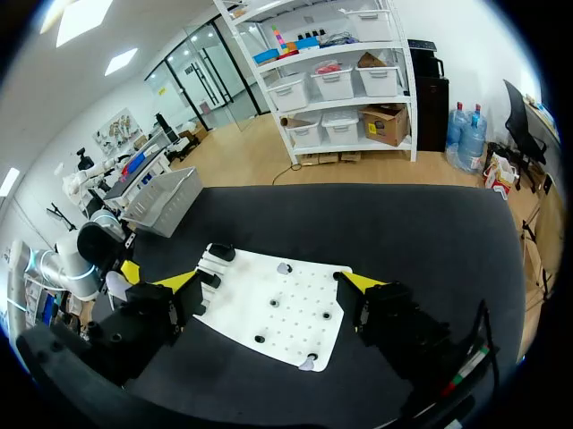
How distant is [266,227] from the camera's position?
382mm

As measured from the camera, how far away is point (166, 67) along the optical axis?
2.890 m

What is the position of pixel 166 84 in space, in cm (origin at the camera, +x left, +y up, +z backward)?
(260.2, 298.8, -326.0)

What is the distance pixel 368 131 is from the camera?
1.357 metres

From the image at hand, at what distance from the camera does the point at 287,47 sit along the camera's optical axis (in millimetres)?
1063

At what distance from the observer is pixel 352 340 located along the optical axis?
18.7 cm

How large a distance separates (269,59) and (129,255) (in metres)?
1.541

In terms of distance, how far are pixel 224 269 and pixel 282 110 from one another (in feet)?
4.533

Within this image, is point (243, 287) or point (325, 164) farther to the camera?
point (325, 164)

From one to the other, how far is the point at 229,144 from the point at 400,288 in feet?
10.357

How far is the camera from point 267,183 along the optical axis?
5.962 ft

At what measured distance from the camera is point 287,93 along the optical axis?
1215 millimetres

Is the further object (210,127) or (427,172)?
(210,127)

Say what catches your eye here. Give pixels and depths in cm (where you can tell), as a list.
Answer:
- board [291, 323]: 22.9 cm
- box [166, 197]

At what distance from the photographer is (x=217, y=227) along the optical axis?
17.30 inches

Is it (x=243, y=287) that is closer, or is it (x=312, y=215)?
(x=243, y=287)

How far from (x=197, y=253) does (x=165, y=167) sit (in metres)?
1.708

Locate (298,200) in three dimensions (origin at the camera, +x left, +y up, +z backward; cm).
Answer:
(-4.9, 1.7, -39.8)
